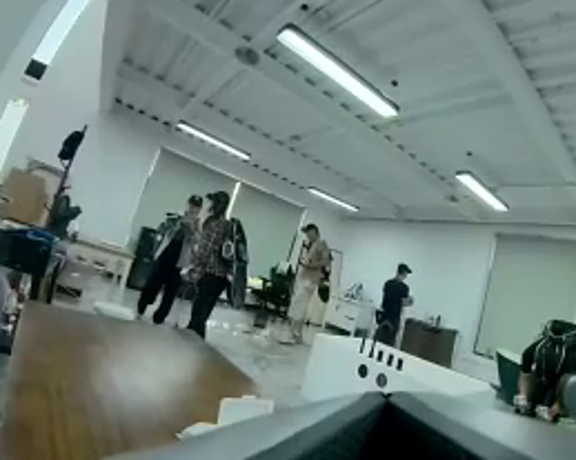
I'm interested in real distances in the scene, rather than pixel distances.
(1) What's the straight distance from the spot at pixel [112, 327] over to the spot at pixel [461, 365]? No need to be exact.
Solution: Close to 4.8 m.
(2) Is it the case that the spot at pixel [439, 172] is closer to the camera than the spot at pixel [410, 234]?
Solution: Yes
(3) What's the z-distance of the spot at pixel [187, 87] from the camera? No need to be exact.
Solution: 4.3 m or so.
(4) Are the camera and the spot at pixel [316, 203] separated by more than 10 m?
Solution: No
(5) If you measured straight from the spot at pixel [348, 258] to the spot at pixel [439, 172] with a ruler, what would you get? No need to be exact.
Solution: approx 2.1 m
